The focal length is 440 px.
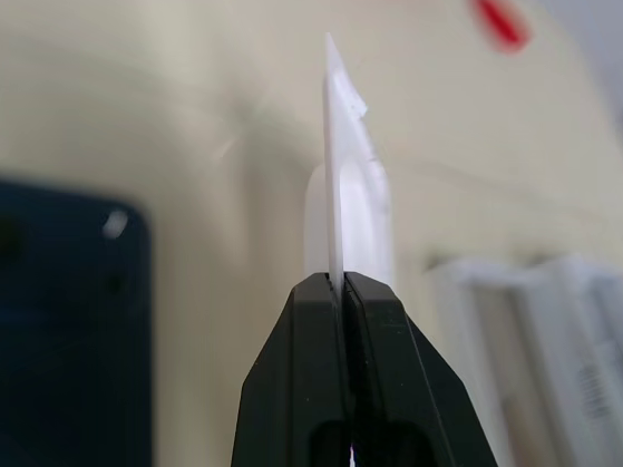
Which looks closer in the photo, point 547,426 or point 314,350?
point 314,350

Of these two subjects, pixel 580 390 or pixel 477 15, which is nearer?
pixel 580 390

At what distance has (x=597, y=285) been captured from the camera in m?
0.340

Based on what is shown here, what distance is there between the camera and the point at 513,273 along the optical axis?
299 mm

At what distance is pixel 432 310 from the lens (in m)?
0.234

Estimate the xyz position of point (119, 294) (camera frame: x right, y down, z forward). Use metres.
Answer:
(-0.059, 0.019, 0.133)

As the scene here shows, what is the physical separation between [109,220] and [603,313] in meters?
0.349

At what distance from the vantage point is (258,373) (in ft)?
0.212

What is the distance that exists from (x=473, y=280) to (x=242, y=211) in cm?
15.4

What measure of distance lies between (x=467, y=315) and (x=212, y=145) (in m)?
0.166

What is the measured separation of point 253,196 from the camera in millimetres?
195

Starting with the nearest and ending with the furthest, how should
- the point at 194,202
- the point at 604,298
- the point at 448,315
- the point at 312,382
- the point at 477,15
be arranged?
the point at 312,382
the point at 194,202
the point at 448,315
the point at 604,298
the point at 477,15

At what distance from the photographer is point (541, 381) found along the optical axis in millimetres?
266

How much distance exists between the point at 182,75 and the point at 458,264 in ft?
0.605

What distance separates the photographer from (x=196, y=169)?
18.3cm

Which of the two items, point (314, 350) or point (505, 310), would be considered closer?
point (314, 350)

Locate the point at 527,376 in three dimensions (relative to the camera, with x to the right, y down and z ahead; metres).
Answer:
(0.128, 0.085, 0.261)

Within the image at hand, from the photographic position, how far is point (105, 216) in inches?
5.53

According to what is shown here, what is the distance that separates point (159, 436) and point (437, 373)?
99 mm

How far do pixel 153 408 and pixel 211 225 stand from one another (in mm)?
74

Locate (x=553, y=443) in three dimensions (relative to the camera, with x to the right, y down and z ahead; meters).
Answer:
(0.136, 0.119, 0.247)

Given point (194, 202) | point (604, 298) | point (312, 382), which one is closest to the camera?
point (312, 382)

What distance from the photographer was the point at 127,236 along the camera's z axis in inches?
5.60
